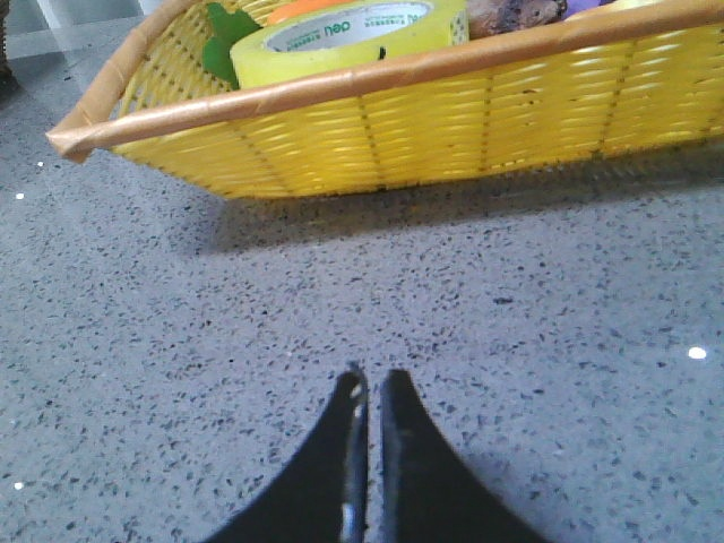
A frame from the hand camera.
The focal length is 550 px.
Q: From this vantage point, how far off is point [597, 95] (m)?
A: 0.196 metres
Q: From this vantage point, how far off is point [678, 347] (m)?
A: 0.163 metres
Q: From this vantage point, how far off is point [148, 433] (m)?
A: 0.171 metres
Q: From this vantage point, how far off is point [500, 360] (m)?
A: 0.170 metres
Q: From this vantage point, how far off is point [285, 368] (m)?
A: 0.183 metres
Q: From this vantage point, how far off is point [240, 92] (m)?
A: 0.189 metres
